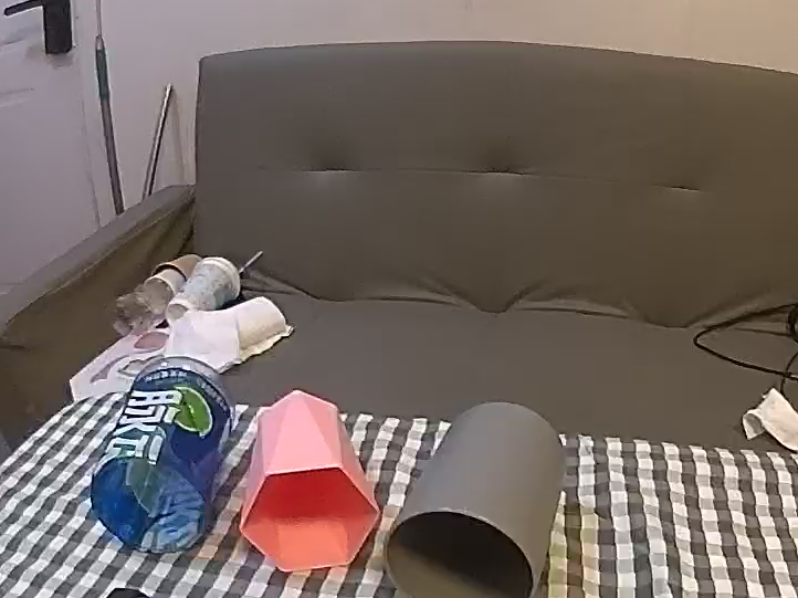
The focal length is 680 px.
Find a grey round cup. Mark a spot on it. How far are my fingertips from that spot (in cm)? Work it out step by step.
Where the fingertips would meet: at (458, 590), depth ≈ 12.9 cm
Grey round cup: at (466, 548), depth ≈ 34.6 cm
Ahead = object depth - fingertip depth = 34.6 - 12.9 = 21.7 cm
Right of the fingertips ≈ 0.6 cm
Down from the fingertips ≈ 3.9 cm
Total distance = √(ahead² + right² + down²) = √(21.7² + 0.6² + 3.9²) = 22.1 cm
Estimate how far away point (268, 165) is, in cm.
115.4
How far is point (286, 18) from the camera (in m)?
1.122
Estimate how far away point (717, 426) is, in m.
0.837
